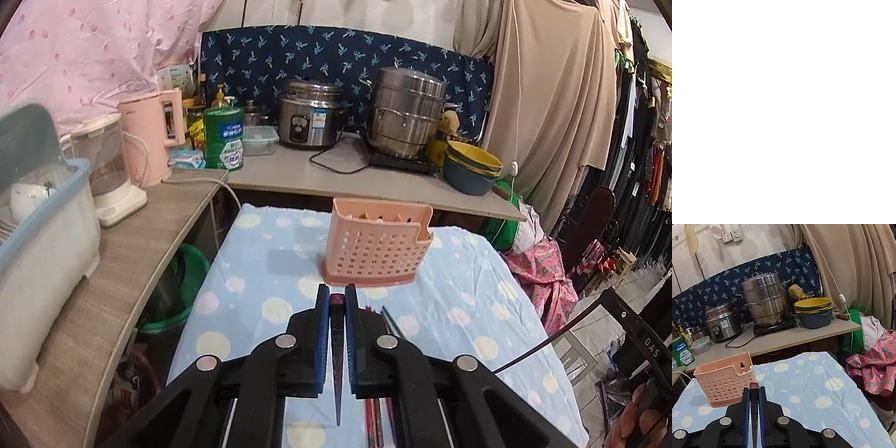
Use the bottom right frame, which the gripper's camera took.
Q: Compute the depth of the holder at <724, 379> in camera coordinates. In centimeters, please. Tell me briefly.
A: I'd estimate 40.9 centimetres.
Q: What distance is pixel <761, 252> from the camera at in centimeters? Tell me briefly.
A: Approximately 120.2 centimetres.
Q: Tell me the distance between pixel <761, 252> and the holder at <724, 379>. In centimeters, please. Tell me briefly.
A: Best guess: 120.9 centimetres.
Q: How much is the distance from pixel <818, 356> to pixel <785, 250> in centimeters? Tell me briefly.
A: About 108.3 centimetres, straight-line.
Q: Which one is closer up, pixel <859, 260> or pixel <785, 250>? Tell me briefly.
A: Pixel <859, 260> is closer.
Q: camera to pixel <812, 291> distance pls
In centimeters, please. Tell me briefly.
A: That's 115.1 centimetres.
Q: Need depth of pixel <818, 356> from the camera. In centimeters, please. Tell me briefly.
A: Somewhere near 63.0 centimetres.
